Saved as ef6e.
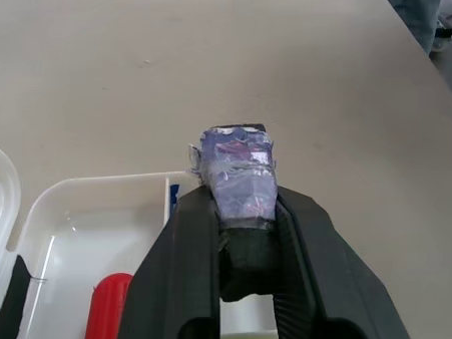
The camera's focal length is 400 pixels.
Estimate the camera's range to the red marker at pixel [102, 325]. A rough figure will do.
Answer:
The range from the camera to the red marker at pixel [102, 325] is 0.11 m.
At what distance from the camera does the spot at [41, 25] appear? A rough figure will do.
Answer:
The spot at [41, 25] has a depth from the camera of 0.29 m.
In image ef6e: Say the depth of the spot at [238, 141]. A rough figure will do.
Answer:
The spot at [238, 141] appears at a camera distance of 0.10 m.
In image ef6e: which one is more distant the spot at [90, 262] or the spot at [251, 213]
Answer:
Comparing the spot at [90, 262] with the spot at [251, 213], the object at greater depth is the spot at [90, 262].
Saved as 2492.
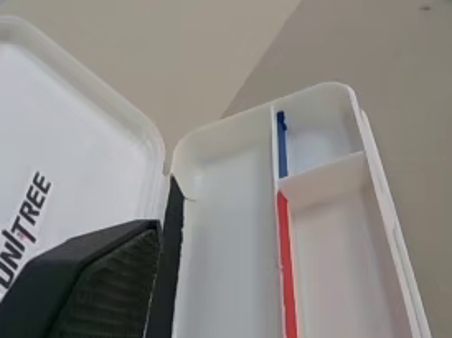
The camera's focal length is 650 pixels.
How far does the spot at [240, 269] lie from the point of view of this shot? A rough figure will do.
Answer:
The picture puts the spot at [240, 269] at a depth of 0.24 m.
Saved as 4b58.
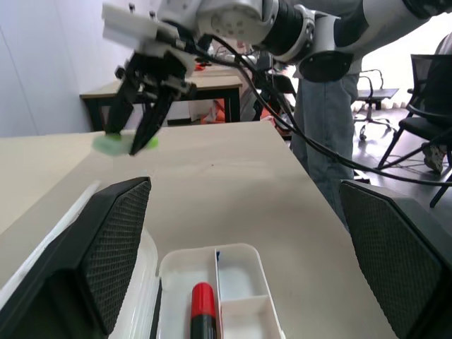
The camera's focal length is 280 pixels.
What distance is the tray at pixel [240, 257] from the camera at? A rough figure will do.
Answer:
Measured from the camera, the tray at pixel [240, 257] is 0.25 m away.
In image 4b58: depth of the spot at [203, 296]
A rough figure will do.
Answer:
The range from the camera to the spot at [203, 296] is 0.21 m.
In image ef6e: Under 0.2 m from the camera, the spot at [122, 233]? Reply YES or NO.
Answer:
YES
